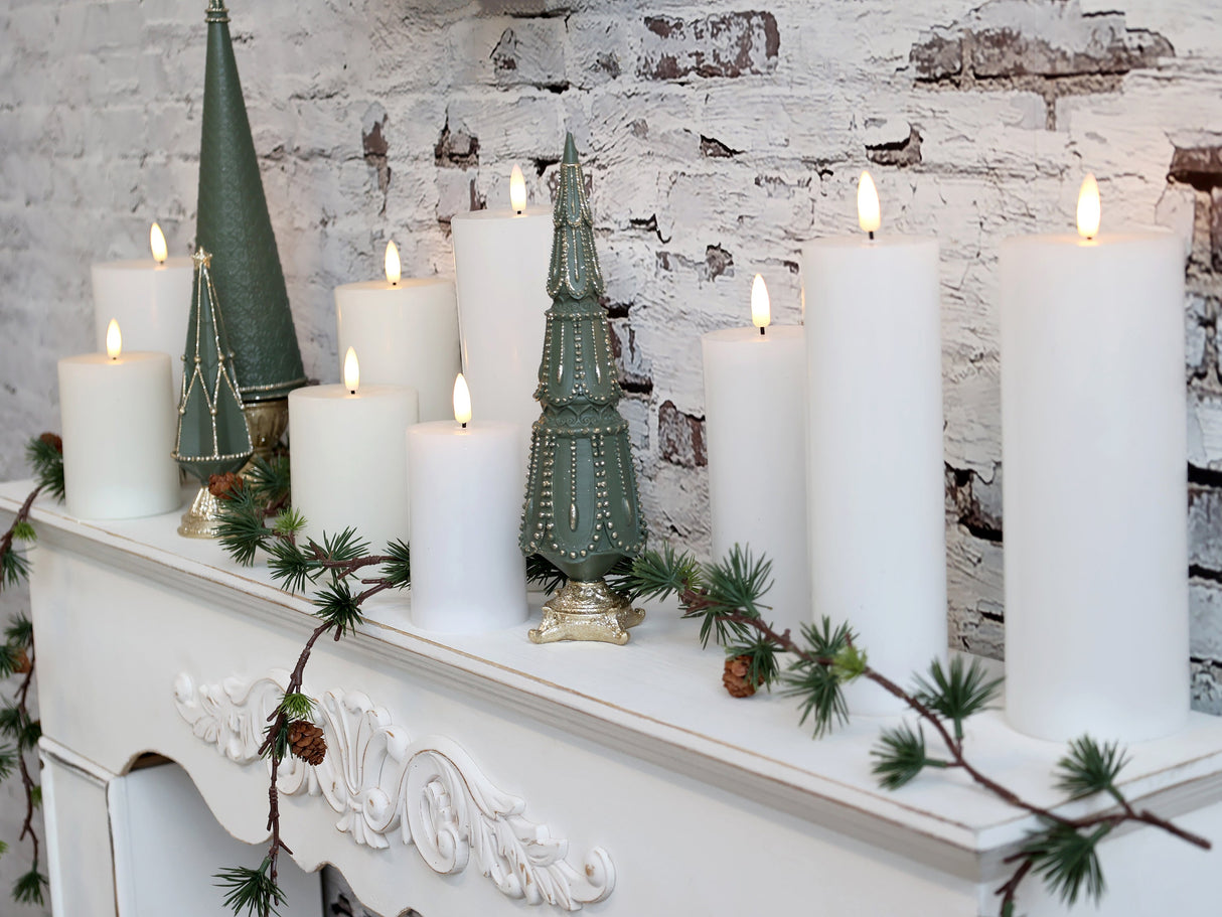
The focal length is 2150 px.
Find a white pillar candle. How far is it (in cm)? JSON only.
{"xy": [1094, 482], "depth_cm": 114.5}
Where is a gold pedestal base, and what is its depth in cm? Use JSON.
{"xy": [587, 615], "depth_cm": 135.9}
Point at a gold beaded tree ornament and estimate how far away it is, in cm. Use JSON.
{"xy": [582, 439], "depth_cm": 134.1}
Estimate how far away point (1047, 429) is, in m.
1.152
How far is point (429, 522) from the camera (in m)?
1.369
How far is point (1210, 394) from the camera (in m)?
1.214
